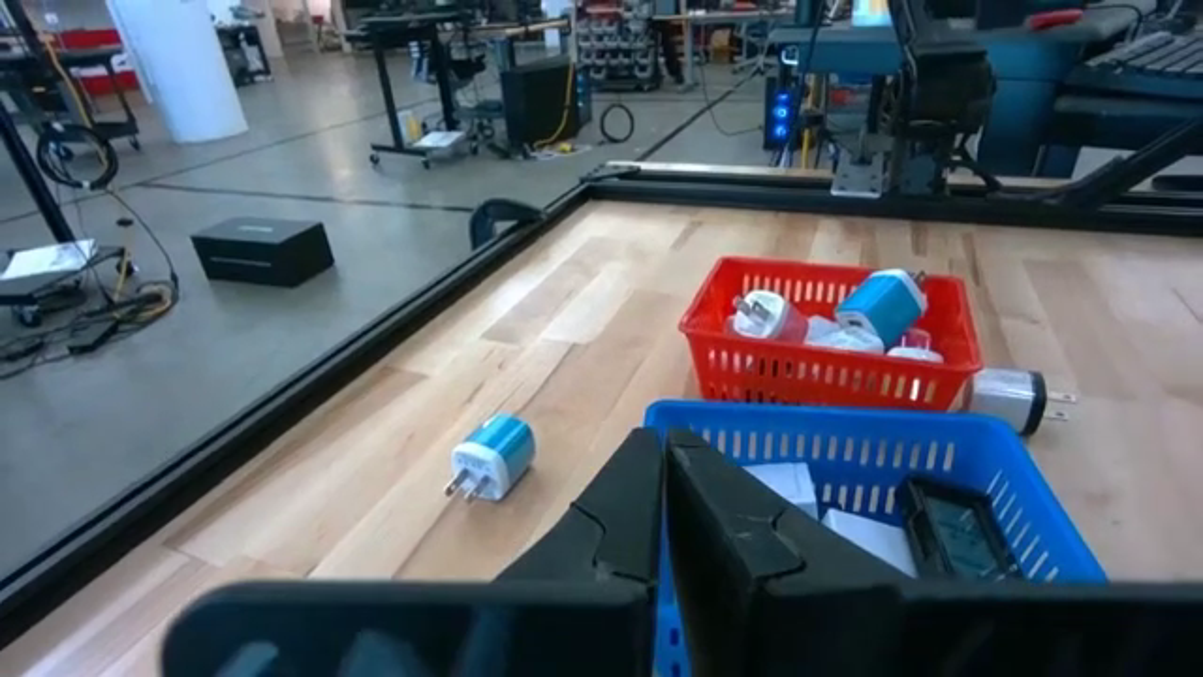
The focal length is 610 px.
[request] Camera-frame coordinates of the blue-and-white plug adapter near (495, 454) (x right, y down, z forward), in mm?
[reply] (-55, 54, 302)
